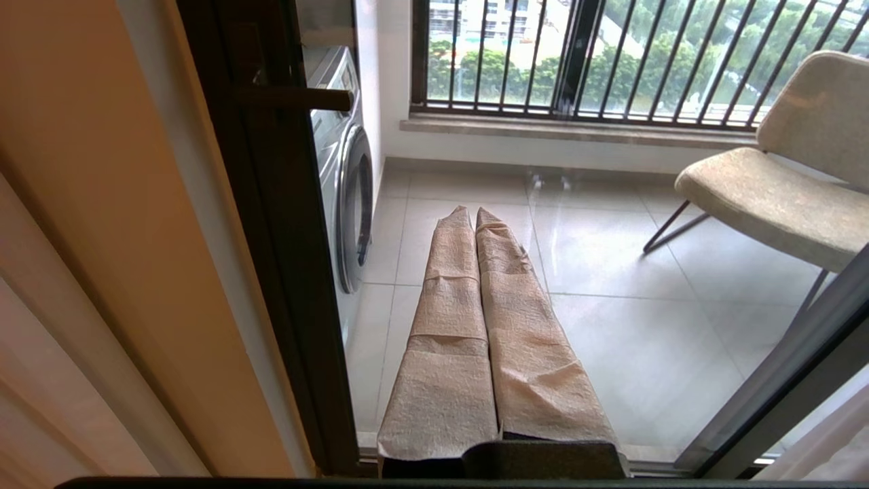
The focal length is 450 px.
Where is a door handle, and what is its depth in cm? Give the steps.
Location: (299, 100)
Opposite edges: (230, 94), (352, 101)
Span in pixels = sqrt((352 - 230)**2 + (101 - 94)**2) = 122 px
Real span ~ 12.7 cm
Depth = focal length * real span / span in pixels = 450 * 12.7 / 122 = 46.8 cm
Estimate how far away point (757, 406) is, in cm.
93.7
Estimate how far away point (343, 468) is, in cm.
113.0
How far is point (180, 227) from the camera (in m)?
0.525
